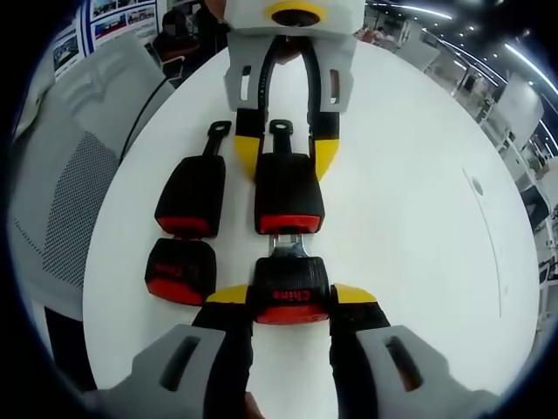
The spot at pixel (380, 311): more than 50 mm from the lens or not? Yep
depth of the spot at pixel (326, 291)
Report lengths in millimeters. Depth: 111 mm.
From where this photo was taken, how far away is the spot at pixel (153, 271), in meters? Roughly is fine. Roughly 0.10 m.
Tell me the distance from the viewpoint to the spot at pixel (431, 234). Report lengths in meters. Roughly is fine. Somewhere near 0.16 m.
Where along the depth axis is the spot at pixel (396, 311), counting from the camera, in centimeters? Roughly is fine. About 12 cm from the camera.
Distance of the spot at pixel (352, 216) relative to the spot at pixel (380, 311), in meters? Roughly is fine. About 0.11 m, straight-line.
